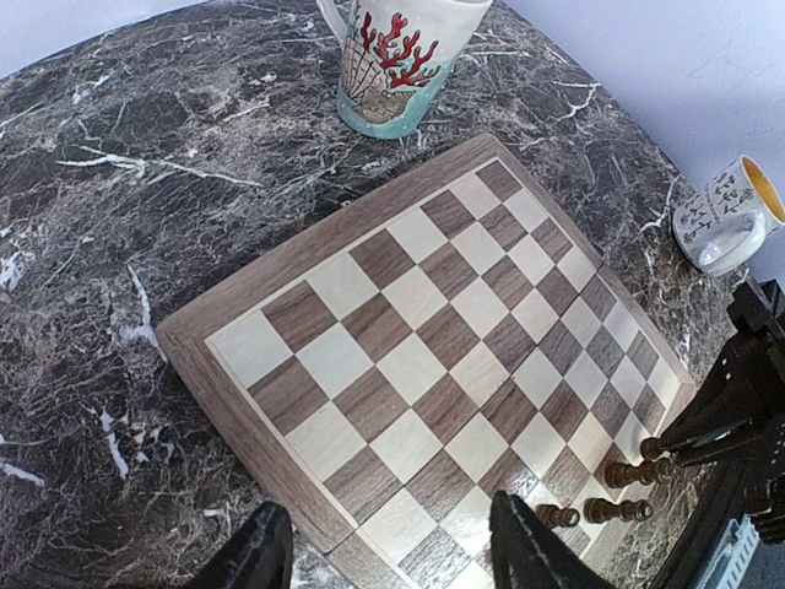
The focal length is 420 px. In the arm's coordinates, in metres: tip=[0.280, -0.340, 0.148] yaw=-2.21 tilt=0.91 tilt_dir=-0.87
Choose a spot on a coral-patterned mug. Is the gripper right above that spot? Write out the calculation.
Coral-patterned mug: at (401, 46)
Going straight down, the gripper lands at: (327, 503)
Error right in the image ≈ 0.022 m
Error up in the image ≈ 0.258 m
Image right, in the arm's axes = (cos(yaw), sin(yaw)) = (cos(-2.21), sin(-2.21)) = (-0.597, -0.803)
Image up, in the arm's axes = (-sin(yaw), cos(yaw)) = (0.803, -0.597)
Move = error right × image right + error up × image up = 0.022 × (-0.597, -0.803) + 0.258 × (0.803, -0.597) = (0.194, -0.172) m
Target = tip + move = (0.280, -0.340) + (0.194, -0.172) = (0.474, -0.512) m
Distance to move = √(0.194² + (-0.172)²) = 0.259 m
Lined up (within 0.02 m)? 0.259 ≥ 0.02, so no
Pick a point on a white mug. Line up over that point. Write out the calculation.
White mug: at (726, 221)
Going straight down, the gripper lands at: (327, 503)
Error right in the image ≈ 0.378 m
Error up in the image ≈ 0.215 m
Image right, in the arm's axes = (cos(yaw), sin(yaw)) = (cos(-2.21), sin(-2.21)) = (-0.597, -0.803)
Image up, in the arm's axes = (-sin(yaw), cos(yaw)) = (0.803, -0.597)
Move = error right × image right + error up × image up = 0.378 × (-0.597, -0.803) + 0.215 × (0.803, -0.597) = (-0.053, -0.432) m
Target = tip + move = (0.280, -0.340) + (-0.053, -0.432) = (0.227, -0.772) m
Distance to move = √((-0.053)² + (-0.432)²) = 0.435 m
Lined up before moving (within 0.02 m)? 0.435 ≥ 0.02, so no
